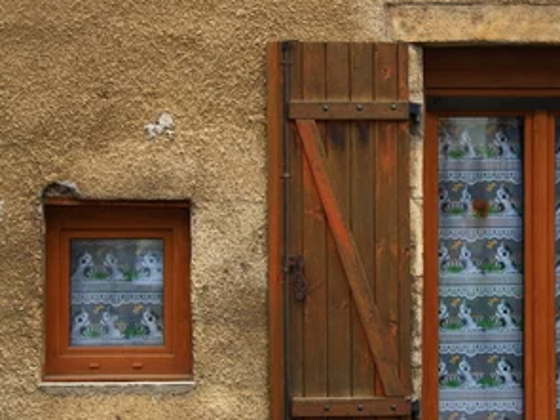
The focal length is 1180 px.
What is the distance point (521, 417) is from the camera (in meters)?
4.79

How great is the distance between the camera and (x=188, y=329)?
473 cm

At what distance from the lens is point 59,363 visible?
4743 millimetres

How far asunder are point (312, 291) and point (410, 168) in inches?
24.4

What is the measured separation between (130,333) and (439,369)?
4.16ft

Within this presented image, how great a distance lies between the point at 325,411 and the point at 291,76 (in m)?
1.29

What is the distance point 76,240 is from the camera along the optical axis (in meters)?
4.80

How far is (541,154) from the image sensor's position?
15.8 feet

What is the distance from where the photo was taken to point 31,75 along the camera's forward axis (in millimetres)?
4668

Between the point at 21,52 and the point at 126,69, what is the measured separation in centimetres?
41

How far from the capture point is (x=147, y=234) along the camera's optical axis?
4.78m

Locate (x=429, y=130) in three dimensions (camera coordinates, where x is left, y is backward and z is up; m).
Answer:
(-0.62, -4.84, 0.33)

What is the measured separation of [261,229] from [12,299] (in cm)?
100

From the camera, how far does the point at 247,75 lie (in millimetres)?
4648

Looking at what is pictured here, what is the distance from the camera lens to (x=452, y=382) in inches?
189

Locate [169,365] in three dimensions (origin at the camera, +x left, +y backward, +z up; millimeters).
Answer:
(440, -4735, -624)

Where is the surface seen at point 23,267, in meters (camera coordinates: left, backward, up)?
(0.99, -4.64, -0.22)

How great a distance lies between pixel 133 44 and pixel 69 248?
2.79 ft
